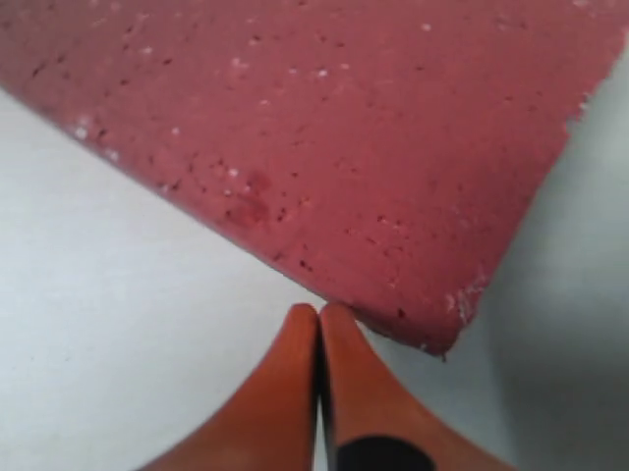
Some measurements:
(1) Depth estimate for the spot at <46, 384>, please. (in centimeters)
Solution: Its depth is about 15.1 cm.
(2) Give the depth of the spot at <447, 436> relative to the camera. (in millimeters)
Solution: The depth is 65 mm.
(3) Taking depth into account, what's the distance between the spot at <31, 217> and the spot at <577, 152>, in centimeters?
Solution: About 19.4 cm.
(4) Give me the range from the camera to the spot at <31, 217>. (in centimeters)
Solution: 15.6 cm from the camera.
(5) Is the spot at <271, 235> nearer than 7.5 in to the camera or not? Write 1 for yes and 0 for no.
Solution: 1
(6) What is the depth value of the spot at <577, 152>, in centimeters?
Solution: Estimated at 18.5 cm.
